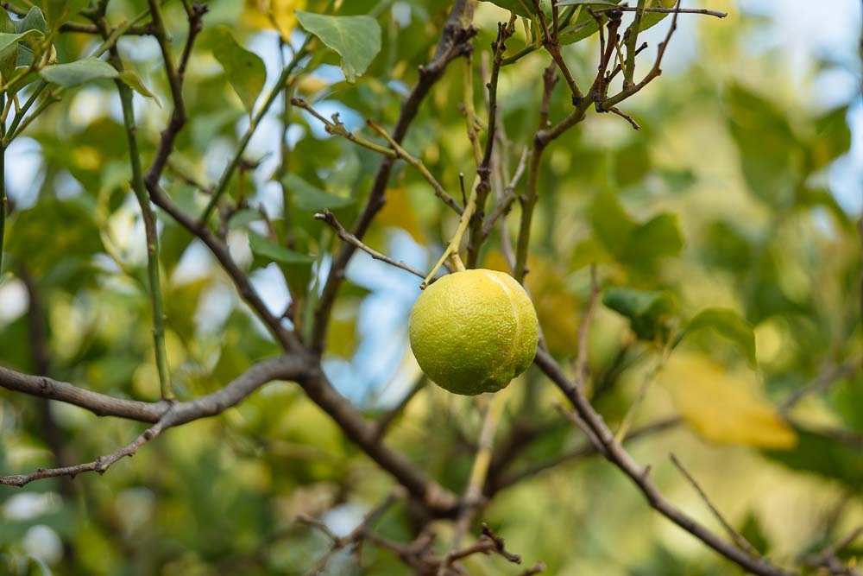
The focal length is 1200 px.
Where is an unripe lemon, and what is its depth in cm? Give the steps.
Location: (474, 331)
Edge pixels: (413, 350), (534, 312)
Span in pixels = sqrt((534 - 413)^2 + (350 - 312)^2) = 127 px
True span ≈ 5.9 cm
Distance from the camera = focal length * true span / span in pixels = 1200 * 5.9 / 127 = 55.7 cm
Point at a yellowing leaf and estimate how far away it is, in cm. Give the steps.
Location: (723, 404)
Edge pixels: (663, 368), (792, 446)
Span in pixels = sqrt((792 - 663)^2 + (446 - 368)^2) = 151 px
True span ≈ 10.0 cm
Distance from the camera = focal length * true span / span in pixels = 1200 * 10.0 / 151 = 79.5 cm
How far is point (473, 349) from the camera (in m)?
0.556
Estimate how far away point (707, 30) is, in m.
1.126
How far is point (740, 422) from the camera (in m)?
0.775
